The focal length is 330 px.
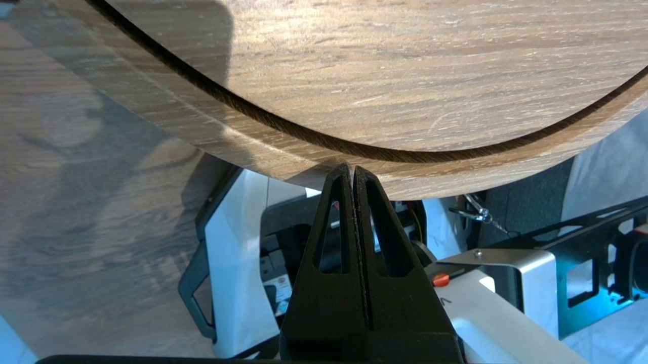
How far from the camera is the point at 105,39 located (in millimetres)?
86

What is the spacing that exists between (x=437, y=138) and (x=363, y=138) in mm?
40

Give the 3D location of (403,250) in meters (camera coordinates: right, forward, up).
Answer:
(0.022, 0.090, -0.018)

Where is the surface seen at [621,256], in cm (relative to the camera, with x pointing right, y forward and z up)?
(38.7, 42.1, -9.2)

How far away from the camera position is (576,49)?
0.503 ft

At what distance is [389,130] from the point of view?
0.466 ft

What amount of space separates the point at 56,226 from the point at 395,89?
77.1cm

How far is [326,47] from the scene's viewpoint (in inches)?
4.59

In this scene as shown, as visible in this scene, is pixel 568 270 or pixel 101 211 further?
pixel 101 211

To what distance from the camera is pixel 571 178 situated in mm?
611

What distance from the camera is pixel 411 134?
14.7 centimetres

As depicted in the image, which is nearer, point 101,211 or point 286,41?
point 286,41

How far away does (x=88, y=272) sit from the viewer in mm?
708

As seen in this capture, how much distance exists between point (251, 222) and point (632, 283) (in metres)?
0.529

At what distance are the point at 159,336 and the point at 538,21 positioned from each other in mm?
981

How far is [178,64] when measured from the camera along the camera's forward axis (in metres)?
0.100

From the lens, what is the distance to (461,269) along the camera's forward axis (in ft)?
1.288

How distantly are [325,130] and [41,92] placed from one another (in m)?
0.652

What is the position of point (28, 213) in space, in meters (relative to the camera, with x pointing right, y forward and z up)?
(-0.565, 0.621, -0.052)

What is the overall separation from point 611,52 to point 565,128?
0.130ft

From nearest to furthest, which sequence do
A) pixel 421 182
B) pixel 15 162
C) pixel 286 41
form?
pixel 286 41
pixel 421 182
pixel 15 162

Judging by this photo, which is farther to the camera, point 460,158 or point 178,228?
point 178,228

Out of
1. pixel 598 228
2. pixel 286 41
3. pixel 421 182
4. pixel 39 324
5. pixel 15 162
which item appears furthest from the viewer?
pixel 39 324
